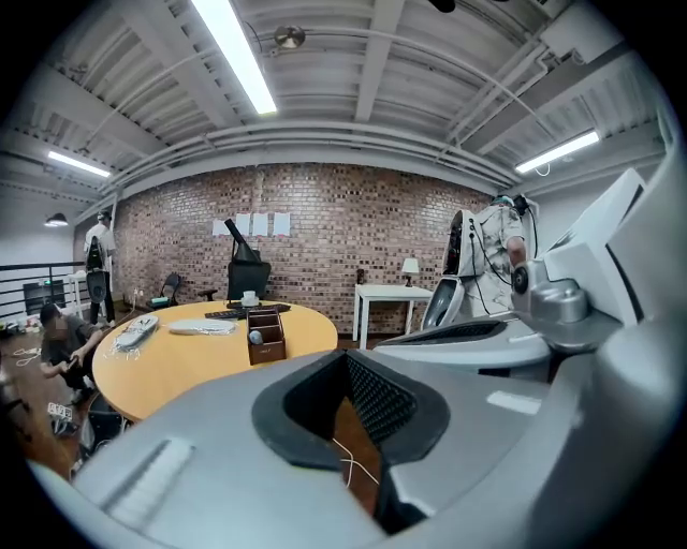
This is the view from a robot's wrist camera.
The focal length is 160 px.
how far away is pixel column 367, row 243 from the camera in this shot About 2.09 metres
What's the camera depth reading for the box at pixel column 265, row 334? About 0.44 metres
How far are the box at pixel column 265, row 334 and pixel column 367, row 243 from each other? About 1.82 metres
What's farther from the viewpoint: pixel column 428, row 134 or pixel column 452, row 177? Pixel column 452, row 177
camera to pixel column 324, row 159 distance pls About 1.97 metres
